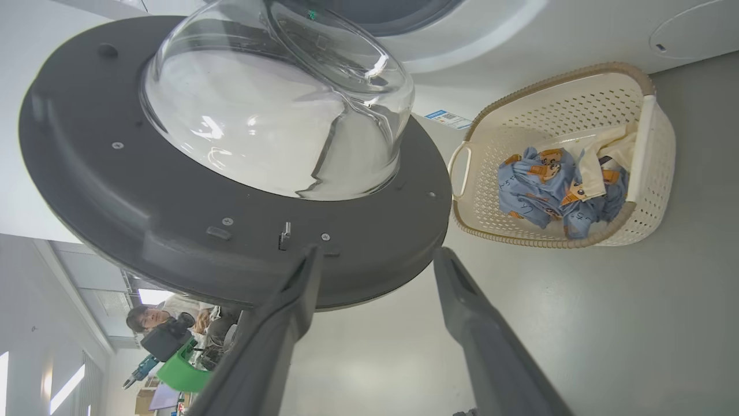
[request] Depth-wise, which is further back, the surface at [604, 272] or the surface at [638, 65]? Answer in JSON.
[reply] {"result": "surface at [604, 272]"}
